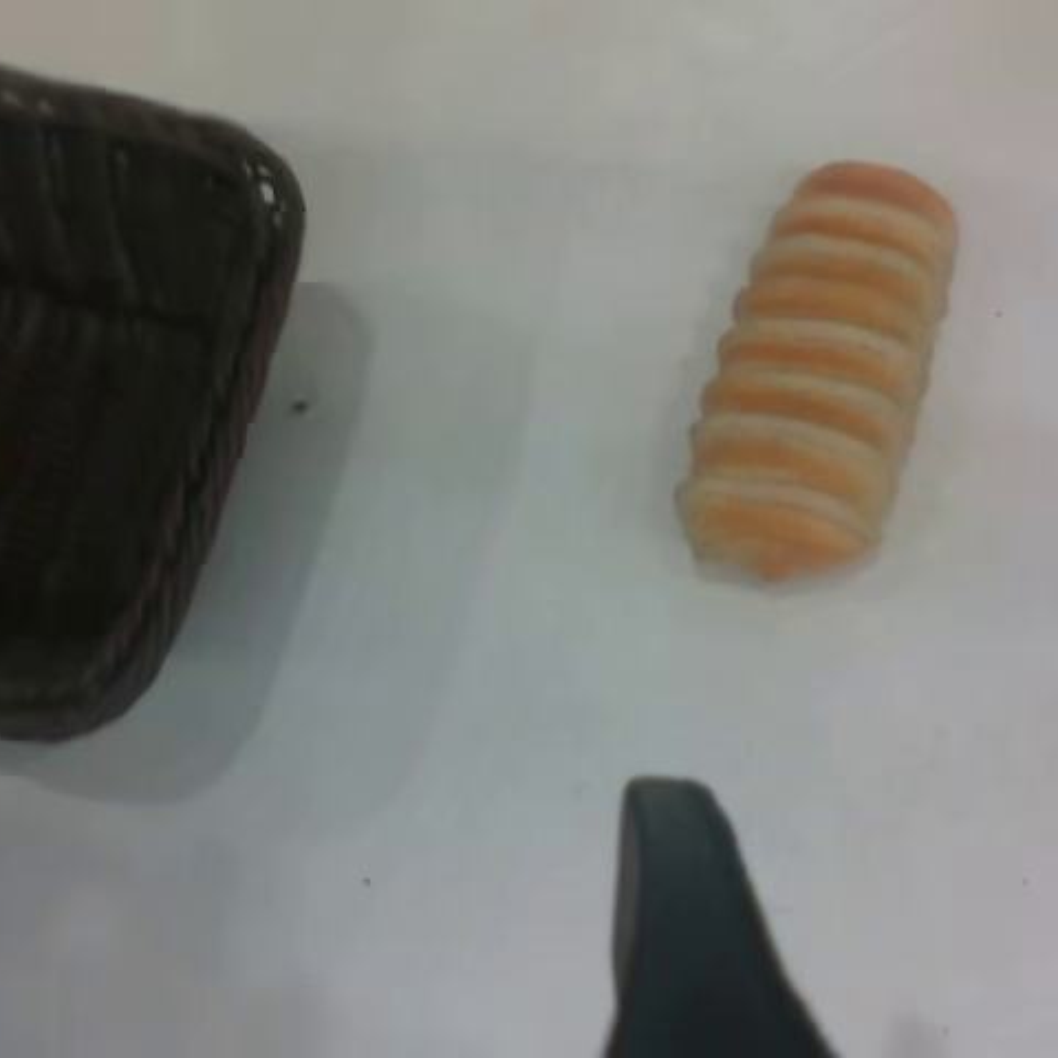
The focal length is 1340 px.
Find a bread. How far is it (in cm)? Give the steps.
Location: (812, 402)
Endpoints: (760, 574), (881, 169)
Size in pixels = sqrt((881 - 760)^2 + (574 - 169)^2) = 423 px
Actual size ≈ 14.2 cm
Distance from the camera = focal length * actual size / size in pixels = 1340 * 14.2 / 423 = 45.0 cm
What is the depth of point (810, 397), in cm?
41.1
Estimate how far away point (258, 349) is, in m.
0.405
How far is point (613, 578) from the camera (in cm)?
44.6
